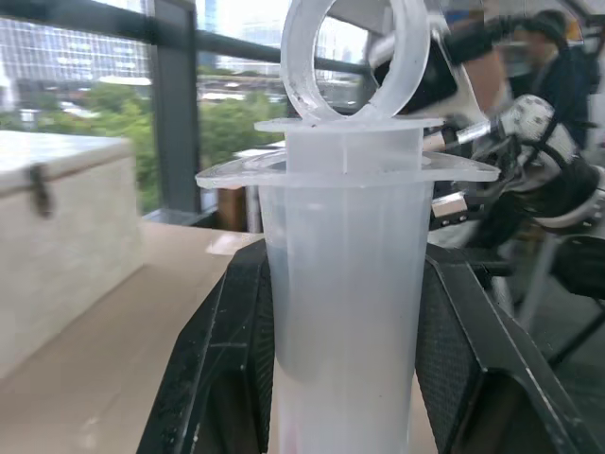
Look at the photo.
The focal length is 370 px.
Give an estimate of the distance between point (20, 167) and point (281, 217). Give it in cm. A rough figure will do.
36cm
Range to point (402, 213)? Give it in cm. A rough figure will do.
7cm
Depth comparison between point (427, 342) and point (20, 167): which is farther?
point (20, 167)
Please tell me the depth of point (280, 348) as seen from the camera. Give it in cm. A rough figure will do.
8cm
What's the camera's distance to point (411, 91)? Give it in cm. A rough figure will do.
7cm
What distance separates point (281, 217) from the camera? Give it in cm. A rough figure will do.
7cm
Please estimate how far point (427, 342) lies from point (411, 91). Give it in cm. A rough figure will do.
5cm
